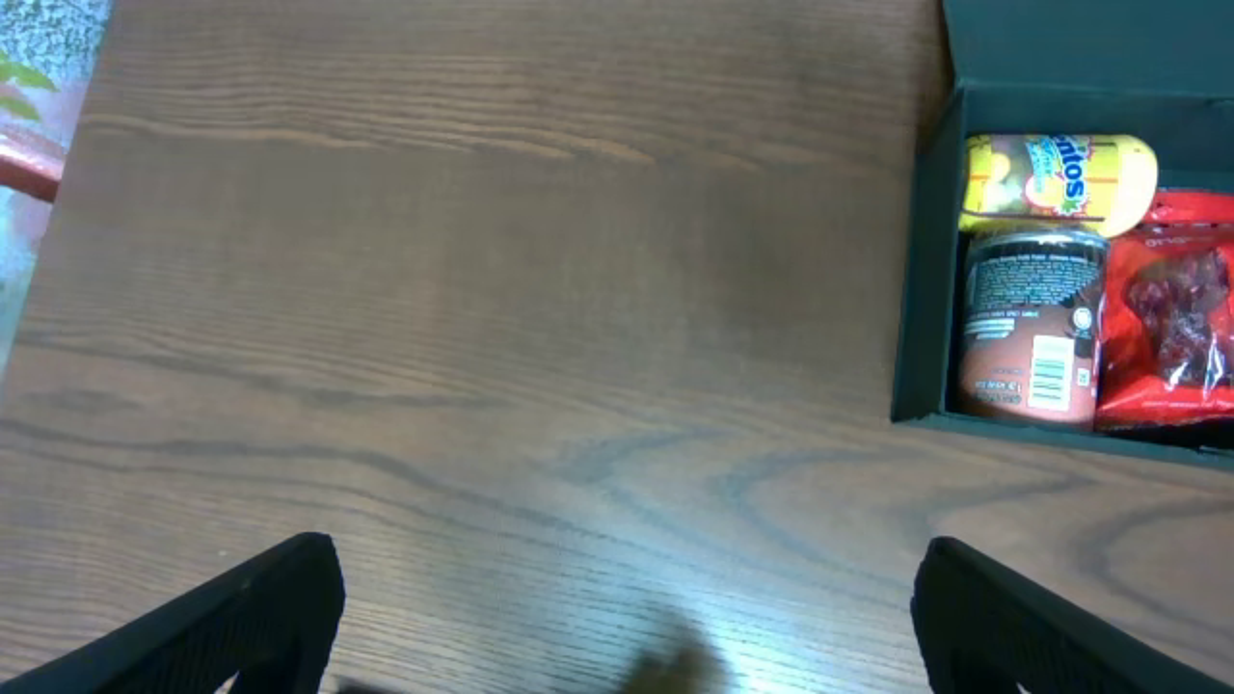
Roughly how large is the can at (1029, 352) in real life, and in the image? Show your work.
True size ≈ 9.9 cm
Opposite edges: (1024, 418), (1039, 232)
Apparent size = √((1039 - 1024)² + (418 - 232)²) = 187 px
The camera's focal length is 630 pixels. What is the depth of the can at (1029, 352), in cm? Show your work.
Depth = focal length × true size / apparent size = 630 × 9.9 / 187 = 33.4 cm
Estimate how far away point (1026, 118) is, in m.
0.359
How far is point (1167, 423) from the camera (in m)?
0.324
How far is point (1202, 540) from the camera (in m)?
0.348
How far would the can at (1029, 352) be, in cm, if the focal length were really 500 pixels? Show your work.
Depth = focal length × true size / apparent size = 500 × 9.9 / 187 = 26.5 cm
